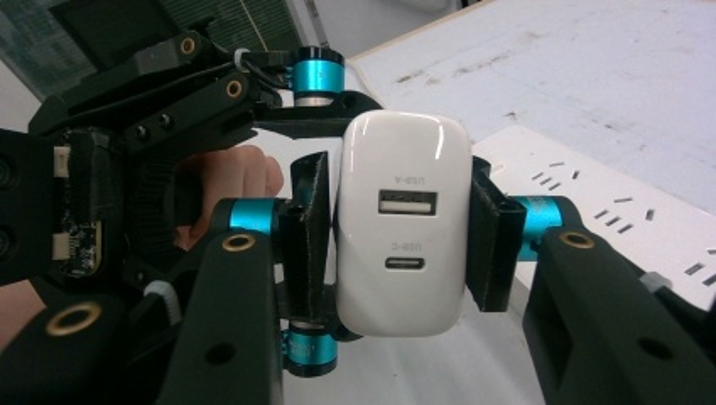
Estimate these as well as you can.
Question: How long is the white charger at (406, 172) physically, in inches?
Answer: 2.3 inches

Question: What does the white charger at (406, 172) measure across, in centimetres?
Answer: 3.4 centimetres

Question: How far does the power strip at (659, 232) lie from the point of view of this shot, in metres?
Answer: 0.161 metres

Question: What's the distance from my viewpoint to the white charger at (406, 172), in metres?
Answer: 0.095 metres

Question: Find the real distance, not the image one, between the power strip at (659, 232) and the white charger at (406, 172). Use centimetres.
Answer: 13.9 centimetres

